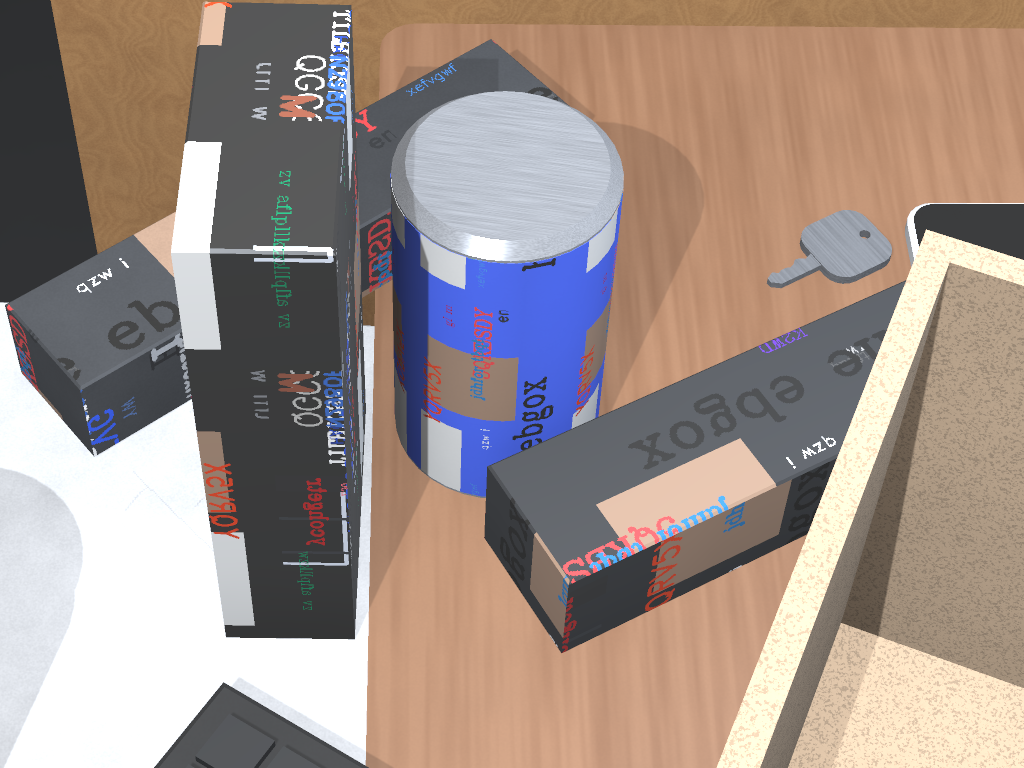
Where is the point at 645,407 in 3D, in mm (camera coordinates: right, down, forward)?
(41, 7, 640)

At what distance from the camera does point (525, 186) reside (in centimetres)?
58.3

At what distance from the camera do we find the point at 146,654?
0.628 metres

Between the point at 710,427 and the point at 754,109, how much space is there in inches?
7.30

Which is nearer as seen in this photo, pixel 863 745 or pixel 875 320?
pixel 863 745

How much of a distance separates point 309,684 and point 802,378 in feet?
0.584

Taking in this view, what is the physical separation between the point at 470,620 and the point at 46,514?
13.9 centimetres

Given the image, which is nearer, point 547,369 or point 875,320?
point 547,369

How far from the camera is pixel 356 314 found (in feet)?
1.989

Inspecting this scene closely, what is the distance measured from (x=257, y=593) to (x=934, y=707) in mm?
203

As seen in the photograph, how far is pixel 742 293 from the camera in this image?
72.3 cm

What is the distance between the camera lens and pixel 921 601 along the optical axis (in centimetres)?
61.4

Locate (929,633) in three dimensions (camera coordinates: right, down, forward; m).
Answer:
(0.125, 0.075, 0.625)

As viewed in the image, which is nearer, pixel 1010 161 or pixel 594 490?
pixel 594 490

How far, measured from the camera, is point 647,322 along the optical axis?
0.713 metres

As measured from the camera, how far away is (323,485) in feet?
1.865

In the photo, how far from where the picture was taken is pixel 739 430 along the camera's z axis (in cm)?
63.6

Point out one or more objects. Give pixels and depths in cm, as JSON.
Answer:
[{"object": "can", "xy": [499, 279], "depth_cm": 57.8}]
